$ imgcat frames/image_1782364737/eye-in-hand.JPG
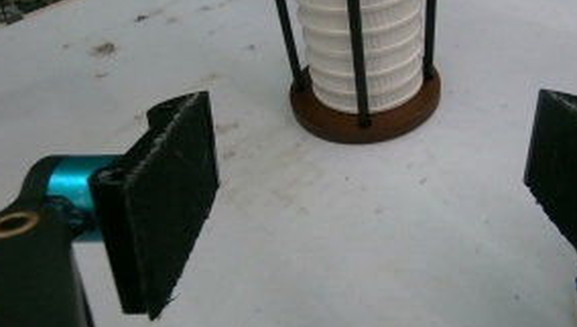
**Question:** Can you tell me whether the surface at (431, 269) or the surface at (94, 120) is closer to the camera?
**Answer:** That's the surface at (431, 269).

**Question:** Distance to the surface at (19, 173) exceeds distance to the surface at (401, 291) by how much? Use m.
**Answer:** Depth difference is 0.126 meters.

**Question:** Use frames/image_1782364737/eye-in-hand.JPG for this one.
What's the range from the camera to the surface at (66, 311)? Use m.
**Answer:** It's roughly 0.055 meters from the lens.

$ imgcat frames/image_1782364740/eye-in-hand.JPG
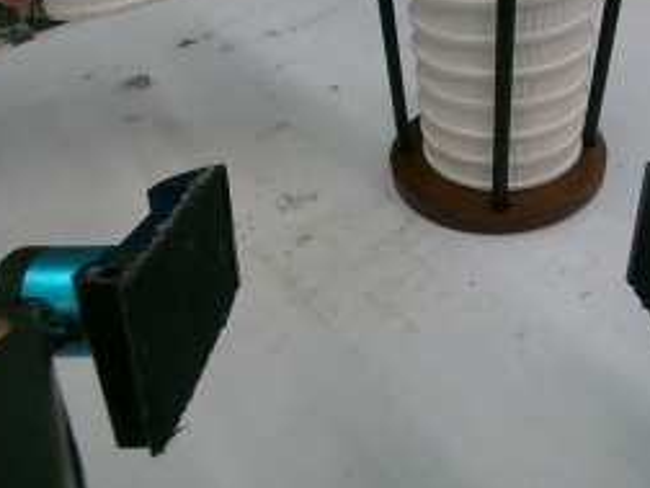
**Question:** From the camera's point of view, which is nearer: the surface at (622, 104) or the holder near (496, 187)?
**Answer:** The nearer one is the holder near (496, 187).

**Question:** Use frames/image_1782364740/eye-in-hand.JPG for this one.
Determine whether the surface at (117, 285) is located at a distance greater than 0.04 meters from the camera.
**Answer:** yes

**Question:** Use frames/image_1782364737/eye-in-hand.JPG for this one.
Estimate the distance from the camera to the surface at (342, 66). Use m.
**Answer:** Roughly 0.261 meters.

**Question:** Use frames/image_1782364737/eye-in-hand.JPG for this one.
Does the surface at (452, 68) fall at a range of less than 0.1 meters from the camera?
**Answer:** no

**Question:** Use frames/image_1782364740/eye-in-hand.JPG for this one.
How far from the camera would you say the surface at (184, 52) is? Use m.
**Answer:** About 0.457 meters from the camera.

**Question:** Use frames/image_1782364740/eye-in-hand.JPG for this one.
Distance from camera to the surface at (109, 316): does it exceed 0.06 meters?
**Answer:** yes

